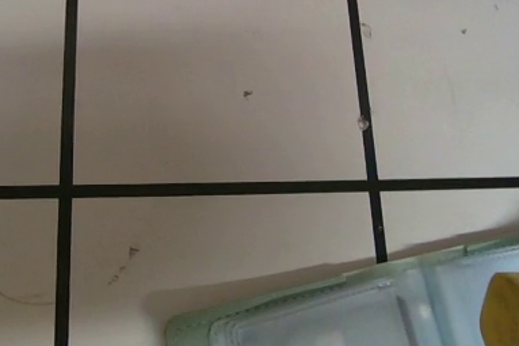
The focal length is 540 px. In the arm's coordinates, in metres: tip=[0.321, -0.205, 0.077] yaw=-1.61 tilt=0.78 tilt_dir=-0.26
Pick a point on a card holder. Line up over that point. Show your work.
Card holder: pixel (390, 343)
Going straight down, the gripper lands at: (169, 285)
Gap right in the picture: about 0.069 m
Gap up in the picture: about -0.017 m
Picture right, in the arm's axes = (cos(yaw), sin(yaw)) = (cos(-1.61), sin(-1.61)) = (-0.039, -0.999)
Picture up, in the arm's axes = (-sin(yaw), cos(yaw)) = (0.999, -0.039)
Move = gap right * picture right + gap up * picture up = 0.069 * (-0.039, -0.999) + (-0.017) * (0.999, -0.039) = (-0.020, -0.068) m
New position = tip + move = (0.321, -0.205) + (-0.020, -0.068) = (0.301, -0.273) m
Length of the move = sqrt((-0.020)^2 + (-0.068)^2) = 0.071 m
Lined up before the move (within 0.02 m)? 0.071 >= 0.02, so no
